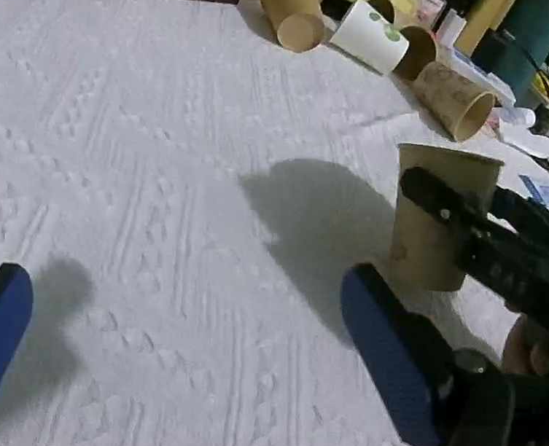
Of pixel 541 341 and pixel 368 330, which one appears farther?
pixel 541 341

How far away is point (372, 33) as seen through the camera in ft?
1.596

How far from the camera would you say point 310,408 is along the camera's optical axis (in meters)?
0.214

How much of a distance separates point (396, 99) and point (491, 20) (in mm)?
803

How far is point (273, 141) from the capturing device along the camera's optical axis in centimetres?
34.0

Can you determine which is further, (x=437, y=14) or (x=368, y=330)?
(x=437, y=14)

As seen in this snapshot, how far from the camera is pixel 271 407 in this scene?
0.671 ft

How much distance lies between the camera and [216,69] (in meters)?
0.371

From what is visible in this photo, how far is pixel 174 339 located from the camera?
7.98 inches

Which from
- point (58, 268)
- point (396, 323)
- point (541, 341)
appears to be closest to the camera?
point (396, 323)

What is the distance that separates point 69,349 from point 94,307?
0.025m

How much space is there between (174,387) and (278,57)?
0.351 m

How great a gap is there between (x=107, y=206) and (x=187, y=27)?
0.248 metres

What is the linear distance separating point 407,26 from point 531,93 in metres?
0.912

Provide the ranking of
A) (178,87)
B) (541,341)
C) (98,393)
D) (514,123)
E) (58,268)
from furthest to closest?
(514,123) → (178,87) → (541,341) → (58,268) → (98,393)

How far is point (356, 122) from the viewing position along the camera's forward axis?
42.1 cm

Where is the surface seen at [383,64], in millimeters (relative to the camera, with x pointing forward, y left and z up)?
(513, -139, 186)

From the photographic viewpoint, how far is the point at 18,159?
0.711 ft

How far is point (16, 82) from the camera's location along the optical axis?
0.249 metres

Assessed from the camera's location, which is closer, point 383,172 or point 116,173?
point 116,173

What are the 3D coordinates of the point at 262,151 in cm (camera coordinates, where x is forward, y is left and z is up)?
(32.5, 0.9, 5.2)

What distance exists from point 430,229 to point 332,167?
11.6 centimetres

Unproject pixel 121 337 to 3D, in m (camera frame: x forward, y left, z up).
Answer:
(0.189, 0.066, -0.053)
